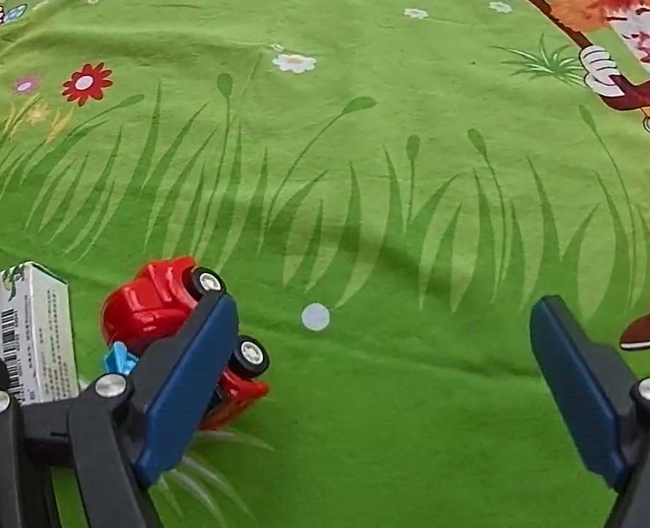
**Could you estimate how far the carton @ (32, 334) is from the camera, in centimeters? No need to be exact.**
14 cm

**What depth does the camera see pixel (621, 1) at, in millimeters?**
193 mm

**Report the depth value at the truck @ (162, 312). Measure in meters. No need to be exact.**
0.12 m

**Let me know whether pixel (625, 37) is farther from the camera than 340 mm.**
no

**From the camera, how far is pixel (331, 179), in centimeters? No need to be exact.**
18 cm

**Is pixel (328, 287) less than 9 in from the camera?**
yes

